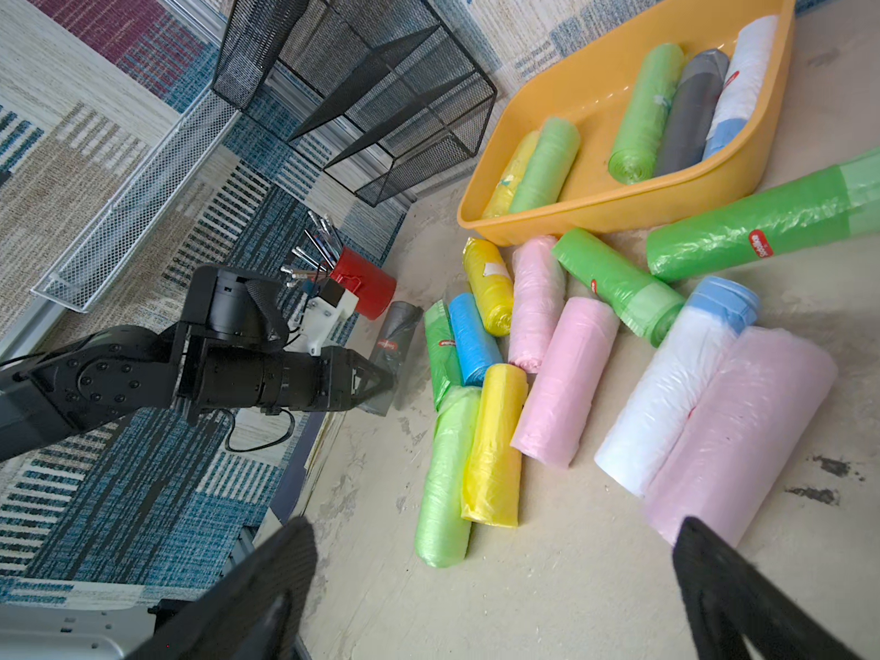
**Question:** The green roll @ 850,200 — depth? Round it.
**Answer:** 22 centimetres

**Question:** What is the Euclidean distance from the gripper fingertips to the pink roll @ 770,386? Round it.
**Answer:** 19 centimetres

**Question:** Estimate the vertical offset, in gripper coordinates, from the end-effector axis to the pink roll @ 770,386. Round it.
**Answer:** 3 centimetres down

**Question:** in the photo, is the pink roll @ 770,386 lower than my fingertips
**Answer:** no

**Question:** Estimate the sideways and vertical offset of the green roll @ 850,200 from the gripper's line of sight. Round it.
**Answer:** 22 centimetres to the right, 5 centimetres up

